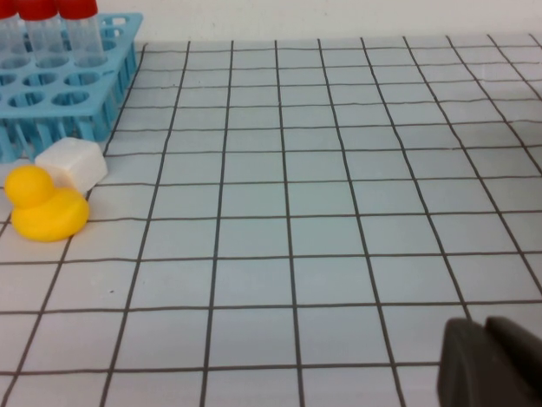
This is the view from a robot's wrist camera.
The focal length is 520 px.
- Which has more distance from the camera: the point at (236, 373) or the point at (416, 18)? Tell me briefly.
- The point at (416, 18) is the more distant one.
- From where this photo was taken, how far away is the point at (348, 388), in centimetres? Tell me briefly.
- That's 25.6 cm.
- Let me know the depth of the point at (511, 340). (in centimetres) Tell me briefly.
- It's 9.9 cm away.
